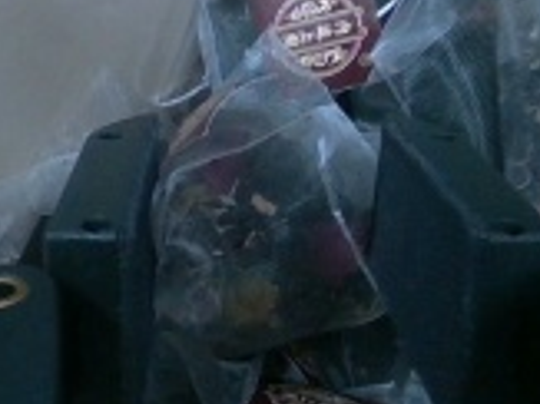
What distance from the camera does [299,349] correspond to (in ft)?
0.374

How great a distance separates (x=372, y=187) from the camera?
0.309 ft

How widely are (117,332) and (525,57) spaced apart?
75 millimetres

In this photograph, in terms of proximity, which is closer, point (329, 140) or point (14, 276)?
point (14, 276)

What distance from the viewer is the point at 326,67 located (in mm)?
120

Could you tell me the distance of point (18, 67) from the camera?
10.4 cm

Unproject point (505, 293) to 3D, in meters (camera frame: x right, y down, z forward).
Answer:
(0.022, 0.009, 0.072)

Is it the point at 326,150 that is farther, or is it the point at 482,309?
the point at 326,150

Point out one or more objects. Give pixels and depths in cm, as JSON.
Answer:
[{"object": "tea bag", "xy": [260, 223], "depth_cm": 10.3}]

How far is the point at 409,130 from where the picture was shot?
90 mm

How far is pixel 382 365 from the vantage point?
0.362ft

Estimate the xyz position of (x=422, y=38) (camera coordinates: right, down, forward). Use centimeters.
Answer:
(2.3, -2.5, 11.1)

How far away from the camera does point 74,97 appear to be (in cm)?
11.9

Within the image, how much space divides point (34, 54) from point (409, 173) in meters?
0.059

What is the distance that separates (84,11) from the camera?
10.9cm

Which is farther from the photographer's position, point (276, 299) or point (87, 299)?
point (276, 299)

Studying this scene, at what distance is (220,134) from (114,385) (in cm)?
3.6
